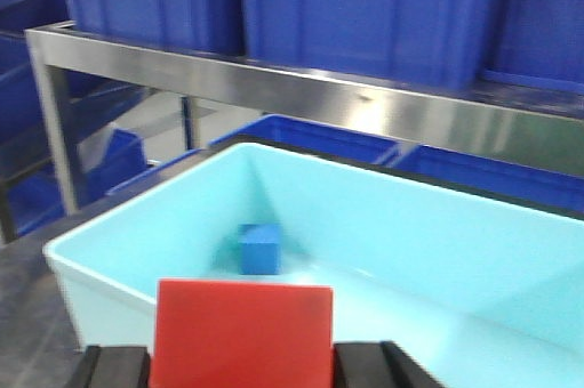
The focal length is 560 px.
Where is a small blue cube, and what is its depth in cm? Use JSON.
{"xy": [260, 248], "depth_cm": 48.8}
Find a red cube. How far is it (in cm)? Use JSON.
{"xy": [244, 372], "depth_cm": 10.8}
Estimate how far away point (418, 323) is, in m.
0.447
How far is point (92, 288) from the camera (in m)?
0.360
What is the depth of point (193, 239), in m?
0.487
